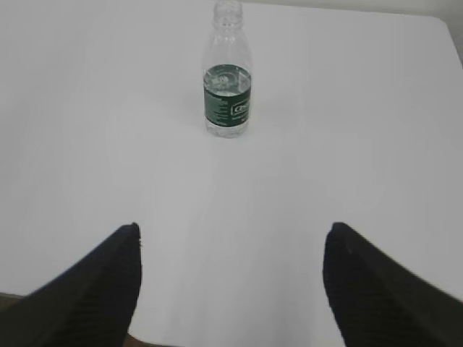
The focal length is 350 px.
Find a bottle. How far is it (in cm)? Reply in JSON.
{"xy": [227, 61], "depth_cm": 38.4}
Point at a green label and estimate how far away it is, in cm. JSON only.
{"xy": [227, 82], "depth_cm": 39.8}
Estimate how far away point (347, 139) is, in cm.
46.3
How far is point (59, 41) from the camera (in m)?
0.59
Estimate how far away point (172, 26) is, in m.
0.62
